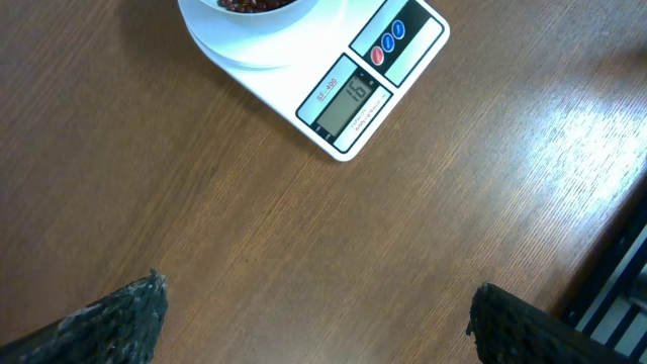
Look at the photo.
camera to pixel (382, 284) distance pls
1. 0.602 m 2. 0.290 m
2.
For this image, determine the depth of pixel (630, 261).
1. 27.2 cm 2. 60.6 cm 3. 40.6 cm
1.
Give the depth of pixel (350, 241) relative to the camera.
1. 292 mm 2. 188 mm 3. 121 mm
1.
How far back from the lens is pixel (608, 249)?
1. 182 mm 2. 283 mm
2.
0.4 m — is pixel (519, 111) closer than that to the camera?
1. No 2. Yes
2.
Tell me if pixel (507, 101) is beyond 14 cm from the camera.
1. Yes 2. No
1.
